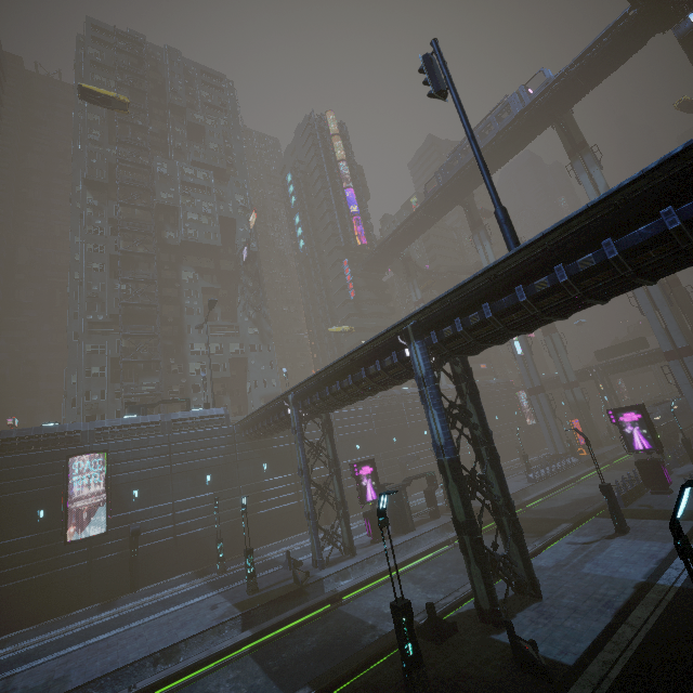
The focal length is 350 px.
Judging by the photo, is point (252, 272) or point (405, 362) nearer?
point (405, 362)

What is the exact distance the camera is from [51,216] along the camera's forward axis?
7944cm

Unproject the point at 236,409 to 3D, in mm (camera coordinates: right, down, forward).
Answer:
(-17634, 10163, 55594)

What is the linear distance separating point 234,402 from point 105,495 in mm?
27588

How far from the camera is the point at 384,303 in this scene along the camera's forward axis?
74250 millimetres

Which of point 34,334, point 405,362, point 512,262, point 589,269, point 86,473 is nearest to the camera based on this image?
point 589,269

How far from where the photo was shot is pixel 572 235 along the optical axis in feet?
33.4

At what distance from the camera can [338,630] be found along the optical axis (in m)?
17.0

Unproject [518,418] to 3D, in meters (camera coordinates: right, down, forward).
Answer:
(31.58, 13.25, 63.75)

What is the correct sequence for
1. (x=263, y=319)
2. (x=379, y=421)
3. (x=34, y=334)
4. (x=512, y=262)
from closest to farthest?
(x=512, y=262)
(x=379, y=421)
(x=263, y=319)
(x=34, y=334)

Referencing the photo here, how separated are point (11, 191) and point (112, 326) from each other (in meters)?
57.8

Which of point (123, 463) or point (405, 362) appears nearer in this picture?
point (405, 362)

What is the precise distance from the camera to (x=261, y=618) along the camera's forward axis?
1888 centimetres

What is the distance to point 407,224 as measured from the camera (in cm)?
5978

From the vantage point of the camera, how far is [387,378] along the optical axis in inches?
718

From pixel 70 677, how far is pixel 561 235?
2709 cm

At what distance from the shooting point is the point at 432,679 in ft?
35.0

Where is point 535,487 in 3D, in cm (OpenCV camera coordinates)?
(1941, 1452, 3559)

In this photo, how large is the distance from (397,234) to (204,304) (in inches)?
1390

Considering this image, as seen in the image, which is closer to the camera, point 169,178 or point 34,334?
point 169,178

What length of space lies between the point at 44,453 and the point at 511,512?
111 ft

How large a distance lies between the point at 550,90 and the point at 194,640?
5906 centimetres

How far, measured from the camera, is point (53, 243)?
75062 mm
